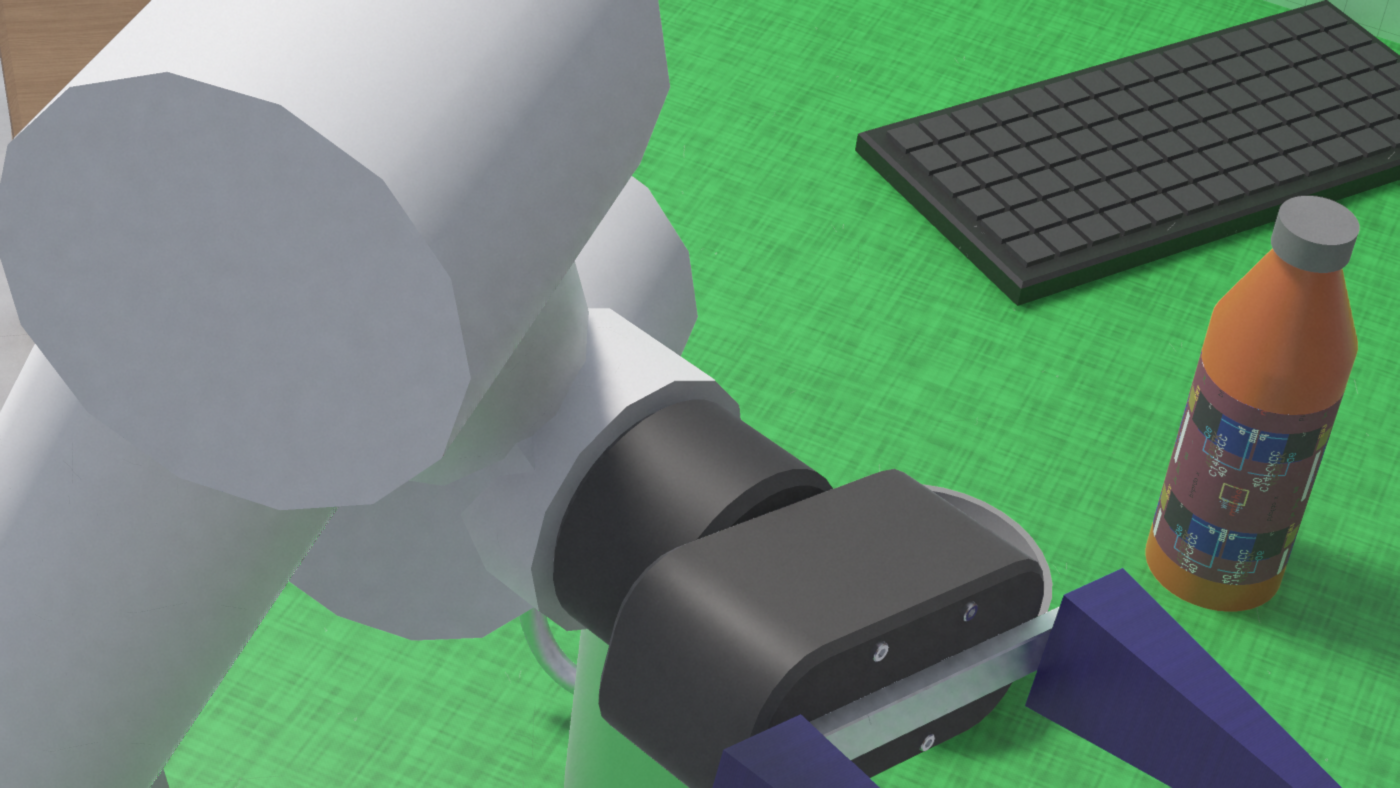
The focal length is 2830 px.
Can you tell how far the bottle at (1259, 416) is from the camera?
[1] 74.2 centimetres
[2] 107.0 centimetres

[2]

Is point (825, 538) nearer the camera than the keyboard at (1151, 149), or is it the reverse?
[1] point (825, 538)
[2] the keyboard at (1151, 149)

[1]

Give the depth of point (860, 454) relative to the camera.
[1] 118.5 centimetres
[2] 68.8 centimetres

[1]

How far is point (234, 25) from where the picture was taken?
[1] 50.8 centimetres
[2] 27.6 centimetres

[1]

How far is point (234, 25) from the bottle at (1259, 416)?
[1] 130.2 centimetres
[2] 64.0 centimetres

[2]

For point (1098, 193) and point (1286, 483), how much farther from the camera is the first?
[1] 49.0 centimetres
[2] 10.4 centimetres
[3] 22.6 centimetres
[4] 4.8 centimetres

[3]

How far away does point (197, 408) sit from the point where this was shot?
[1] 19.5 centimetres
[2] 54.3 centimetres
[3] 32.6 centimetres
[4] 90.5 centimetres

[2]

